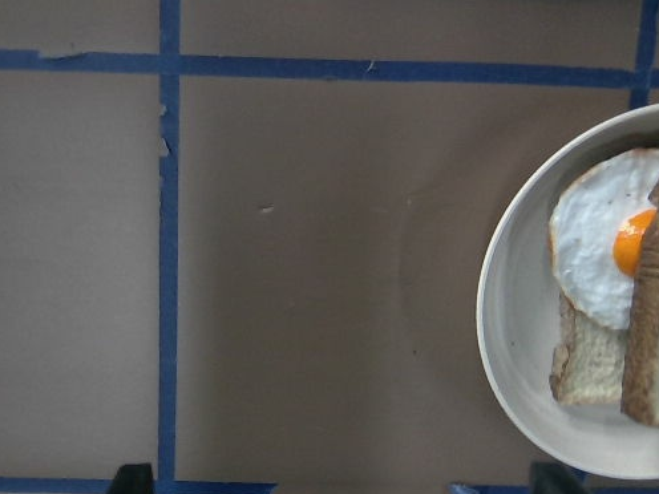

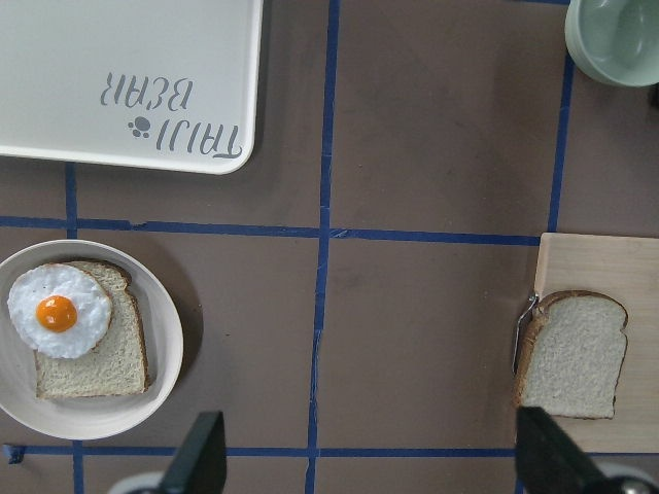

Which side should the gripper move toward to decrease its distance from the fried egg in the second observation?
Left
